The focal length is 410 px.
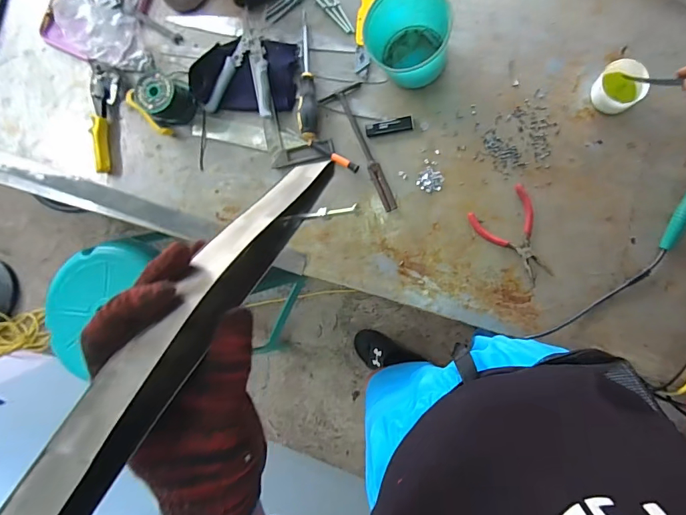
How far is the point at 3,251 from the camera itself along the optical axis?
193.6 centimetres

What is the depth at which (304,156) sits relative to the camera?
715 millimetres

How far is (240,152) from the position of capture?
2.469 feet

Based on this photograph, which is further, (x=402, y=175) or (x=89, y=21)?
(x=89, y=21)

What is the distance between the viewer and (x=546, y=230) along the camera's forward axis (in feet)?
2.018

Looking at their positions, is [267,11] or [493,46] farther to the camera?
[267,11]

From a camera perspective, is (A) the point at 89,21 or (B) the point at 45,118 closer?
(A) the point at 89,21

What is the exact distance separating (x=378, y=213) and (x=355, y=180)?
72mm

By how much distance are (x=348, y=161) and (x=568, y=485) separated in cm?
53.7

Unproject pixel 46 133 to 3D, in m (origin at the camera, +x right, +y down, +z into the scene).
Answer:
(-0.563, -0.246, 0.868)

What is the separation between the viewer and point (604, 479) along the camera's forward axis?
0.260m

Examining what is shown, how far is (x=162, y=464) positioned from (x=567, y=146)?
25.34 inches

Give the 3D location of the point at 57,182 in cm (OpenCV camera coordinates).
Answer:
(-53.6, -14.9, 86.4)

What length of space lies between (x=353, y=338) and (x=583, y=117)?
109.0 centimetres

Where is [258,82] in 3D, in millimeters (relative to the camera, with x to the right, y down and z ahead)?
(-143, -308, 725)

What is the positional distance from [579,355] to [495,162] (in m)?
0.312

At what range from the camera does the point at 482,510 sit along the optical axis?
11.61 inches

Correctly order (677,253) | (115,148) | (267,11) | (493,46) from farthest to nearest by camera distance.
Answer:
(115,148), (267,11), (493,46), (677,253)

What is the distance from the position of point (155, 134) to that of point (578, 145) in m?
0.741

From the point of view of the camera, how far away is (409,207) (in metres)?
0.674

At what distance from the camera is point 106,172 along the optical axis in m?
0.824

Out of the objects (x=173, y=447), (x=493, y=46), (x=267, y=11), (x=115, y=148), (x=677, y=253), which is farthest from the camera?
(x=115, y=148)

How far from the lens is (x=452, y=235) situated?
2.163 feet
